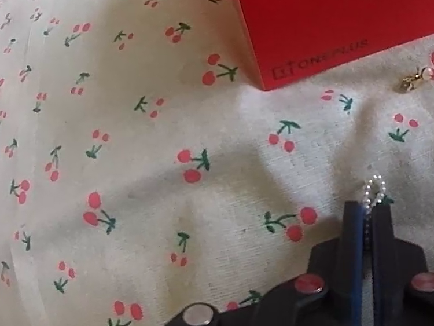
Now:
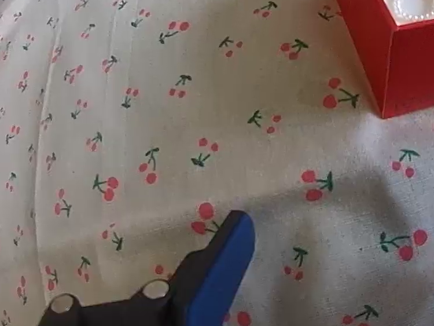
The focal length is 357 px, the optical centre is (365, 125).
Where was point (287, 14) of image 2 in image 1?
[174, 0]
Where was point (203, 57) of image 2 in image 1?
[100, 53]
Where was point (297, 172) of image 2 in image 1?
[175, 153]
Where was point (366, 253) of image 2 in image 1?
[250, 235]
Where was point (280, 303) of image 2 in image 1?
[168, 292]
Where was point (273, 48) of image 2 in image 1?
[160, 34]
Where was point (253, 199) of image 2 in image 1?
[135, 184]
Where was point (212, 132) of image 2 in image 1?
[104, 124]
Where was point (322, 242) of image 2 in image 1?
[204, 225]
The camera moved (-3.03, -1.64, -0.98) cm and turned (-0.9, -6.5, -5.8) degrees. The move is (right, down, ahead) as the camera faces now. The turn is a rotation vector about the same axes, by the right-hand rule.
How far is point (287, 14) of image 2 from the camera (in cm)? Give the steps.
Match in image 1: (174, 0)
Lens distortion: too large to triangulate
Depth ≈ 16.8 cm
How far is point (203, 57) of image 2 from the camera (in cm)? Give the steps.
Match in image 1: (100, 53)
Lens distortion: too large to triangulate
Depth ≈ 16.0 cm
